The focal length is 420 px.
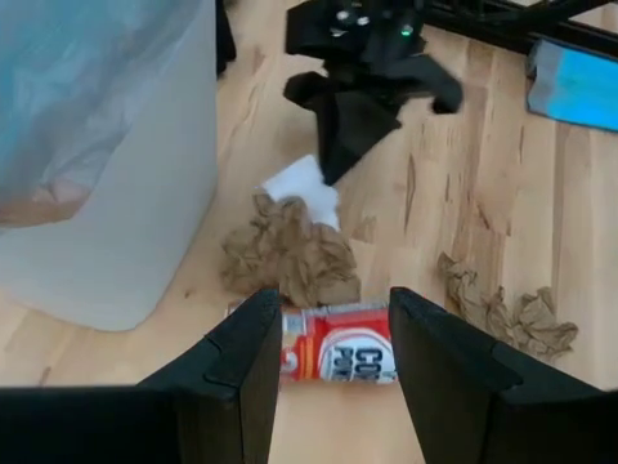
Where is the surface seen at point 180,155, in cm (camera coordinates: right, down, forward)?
(-8.8, -5.3, 28.7)

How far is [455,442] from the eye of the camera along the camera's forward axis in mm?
72

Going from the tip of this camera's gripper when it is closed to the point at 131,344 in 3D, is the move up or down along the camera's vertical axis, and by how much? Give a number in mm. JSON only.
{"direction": "down", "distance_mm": 74}

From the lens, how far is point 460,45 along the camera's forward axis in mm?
561

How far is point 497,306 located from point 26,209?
1.260 feet

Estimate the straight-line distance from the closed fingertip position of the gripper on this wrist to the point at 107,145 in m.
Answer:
0.102

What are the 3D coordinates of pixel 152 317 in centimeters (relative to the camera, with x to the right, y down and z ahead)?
(-13.5, 7.4, 35.6)

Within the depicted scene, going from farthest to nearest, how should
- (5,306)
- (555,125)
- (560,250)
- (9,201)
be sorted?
(555,125), (560,250), (5,306), (9,201)

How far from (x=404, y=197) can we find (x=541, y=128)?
0.215m

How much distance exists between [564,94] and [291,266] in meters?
0.415

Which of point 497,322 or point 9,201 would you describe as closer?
point 9,201

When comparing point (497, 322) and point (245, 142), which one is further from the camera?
point (245, 142)

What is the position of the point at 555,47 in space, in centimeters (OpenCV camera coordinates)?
(31.5, -23.6, 53.5)

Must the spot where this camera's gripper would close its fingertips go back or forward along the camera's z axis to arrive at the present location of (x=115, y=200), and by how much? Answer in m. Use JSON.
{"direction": "forward", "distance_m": 0.107}

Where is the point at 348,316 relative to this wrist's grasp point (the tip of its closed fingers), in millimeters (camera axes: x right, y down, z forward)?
(22, 46, 216)

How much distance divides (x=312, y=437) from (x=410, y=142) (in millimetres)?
323

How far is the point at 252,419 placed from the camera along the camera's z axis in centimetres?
6.9

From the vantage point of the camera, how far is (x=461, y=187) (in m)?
0.458

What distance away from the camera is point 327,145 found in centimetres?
35.1

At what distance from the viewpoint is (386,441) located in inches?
13.33

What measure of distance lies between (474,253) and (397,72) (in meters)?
0.210

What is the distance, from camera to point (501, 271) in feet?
1.373

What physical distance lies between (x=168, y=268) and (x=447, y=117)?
1.190ft

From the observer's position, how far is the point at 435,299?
0.396 meters

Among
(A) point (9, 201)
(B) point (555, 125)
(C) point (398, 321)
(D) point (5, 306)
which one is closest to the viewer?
(C) point (398, 321)

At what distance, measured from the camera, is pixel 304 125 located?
0.469 m
